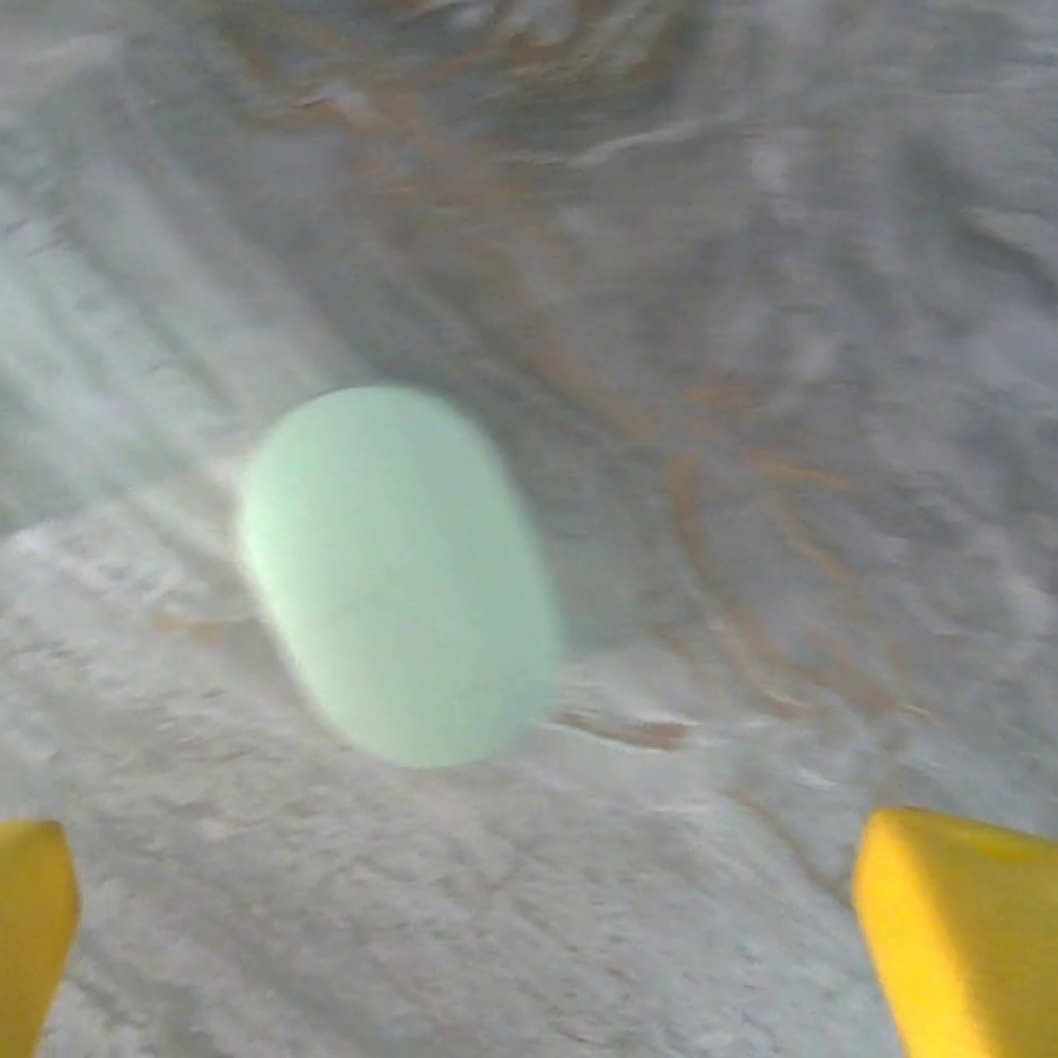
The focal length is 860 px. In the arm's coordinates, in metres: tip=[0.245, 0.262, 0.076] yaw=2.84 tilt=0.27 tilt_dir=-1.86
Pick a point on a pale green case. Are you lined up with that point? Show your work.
Pale green case: at (400, 574)
Going straight down, the gripper lands at: (465, 672)
Gap right in the picture ~ -0.011 m
Gap up in the picture ~ 0.018 m
Picture right, in the arm's axes = (cos(yaw), sin(yaw)) = (cos(2.84), sin(2.84)) = (-0.955, 0.297)
Picture up, in the arm's axes = (-sin(yaw), cos(yaw)) = (-0.297, -0.955)
Move = gap right * picture right + gap up * picture up = -0.011 * (-0.955, 0.297) + 0.018 * (-0.297, -0.955) = (0.005, -0.020) m
Target = tip + move = (0.245, 0.262) + (0.005, -0.020) = (0.250, 0.242) m
Distance to move = sqrt(0.005**2 + (-0.020)**2) = 0.021 m
Lined up (within 0.02 m)? 0.021 >= 0.02, so no
